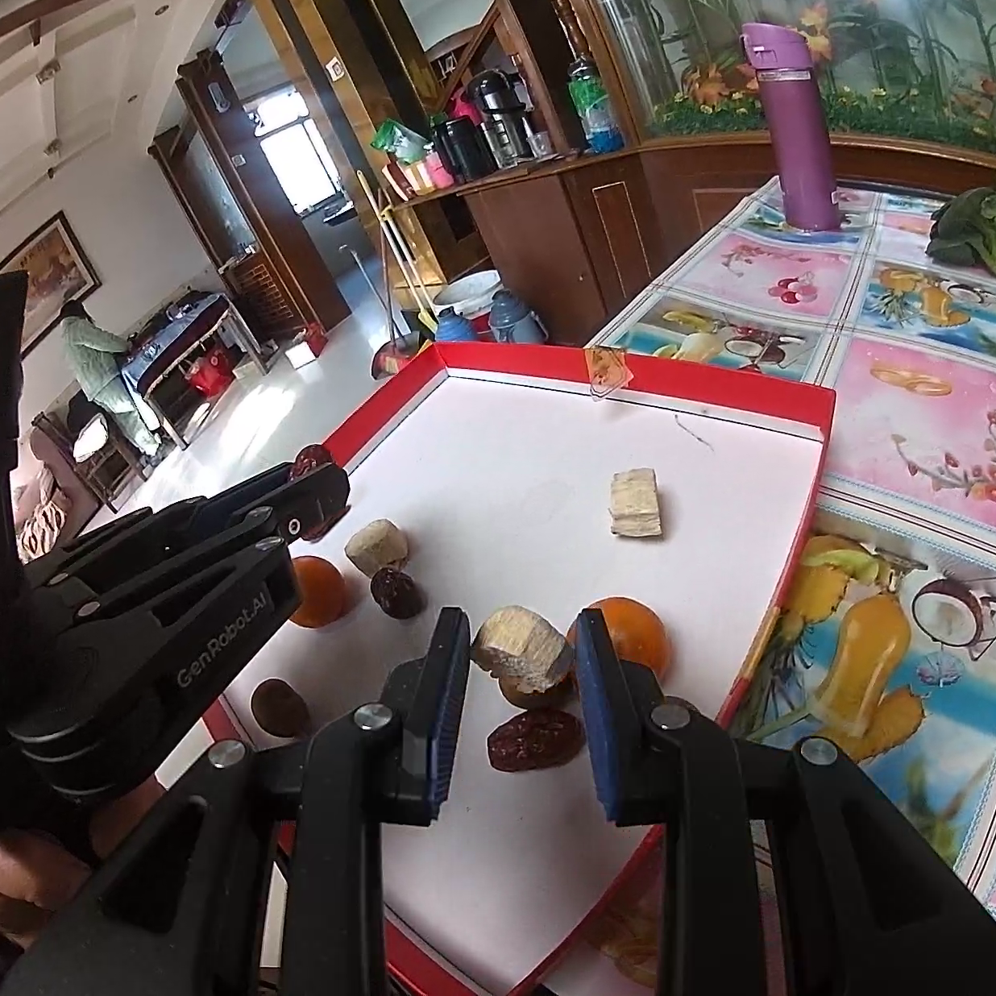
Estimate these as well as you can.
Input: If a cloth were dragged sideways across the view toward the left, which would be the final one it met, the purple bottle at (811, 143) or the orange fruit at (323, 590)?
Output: the orange fruit
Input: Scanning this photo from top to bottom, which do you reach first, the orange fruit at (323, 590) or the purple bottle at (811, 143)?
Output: the purple bottle
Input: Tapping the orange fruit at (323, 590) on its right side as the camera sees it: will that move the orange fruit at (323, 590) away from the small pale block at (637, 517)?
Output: yes
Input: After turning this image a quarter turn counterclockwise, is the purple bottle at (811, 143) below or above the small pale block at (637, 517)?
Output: above
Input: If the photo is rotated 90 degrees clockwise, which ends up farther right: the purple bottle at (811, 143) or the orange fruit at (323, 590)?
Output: the purple bottle
